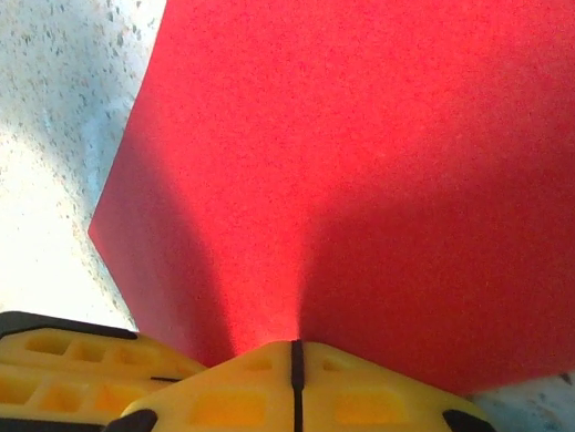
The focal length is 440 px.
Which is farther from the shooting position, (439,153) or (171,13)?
(171,13)

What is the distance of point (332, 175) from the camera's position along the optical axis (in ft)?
0.248

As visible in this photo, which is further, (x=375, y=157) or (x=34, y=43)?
(x=34, y=43)

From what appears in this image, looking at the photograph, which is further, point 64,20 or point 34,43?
point 34,43

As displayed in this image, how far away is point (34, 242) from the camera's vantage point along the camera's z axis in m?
0.250

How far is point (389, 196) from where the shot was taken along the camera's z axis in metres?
0.068

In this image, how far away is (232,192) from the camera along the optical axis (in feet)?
0.322

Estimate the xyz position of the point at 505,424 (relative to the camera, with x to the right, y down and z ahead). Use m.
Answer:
(0.033, 0.032, 0.065)

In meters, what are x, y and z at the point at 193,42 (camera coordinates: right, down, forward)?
(-0.020, -0.037, 0.092)

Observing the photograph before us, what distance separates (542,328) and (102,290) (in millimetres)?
172

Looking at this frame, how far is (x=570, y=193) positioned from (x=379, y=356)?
4.4 cm

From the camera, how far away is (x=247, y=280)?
10.4 centimetres

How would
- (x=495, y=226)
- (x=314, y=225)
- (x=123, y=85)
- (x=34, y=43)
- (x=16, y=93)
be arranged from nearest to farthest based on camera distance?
(x=495, y=226) < (x=314, y=225) < (x=123, y=85) < (x=34, y=43) < (x=16, y=93)

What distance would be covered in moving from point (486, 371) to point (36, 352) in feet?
0.348

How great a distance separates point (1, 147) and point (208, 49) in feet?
0.703

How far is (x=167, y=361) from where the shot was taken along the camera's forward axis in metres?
0.123

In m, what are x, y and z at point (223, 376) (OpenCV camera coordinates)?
(-0.011, 0.027, 0.074)

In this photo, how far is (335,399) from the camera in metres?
0.068

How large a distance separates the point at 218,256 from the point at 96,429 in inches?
1.76

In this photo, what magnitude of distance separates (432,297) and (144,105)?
0.088 m

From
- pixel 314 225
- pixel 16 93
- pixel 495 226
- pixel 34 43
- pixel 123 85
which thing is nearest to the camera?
pixel 495 226

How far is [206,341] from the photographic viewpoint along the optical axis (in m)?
0.129

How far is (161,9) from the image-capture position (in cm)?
9.7
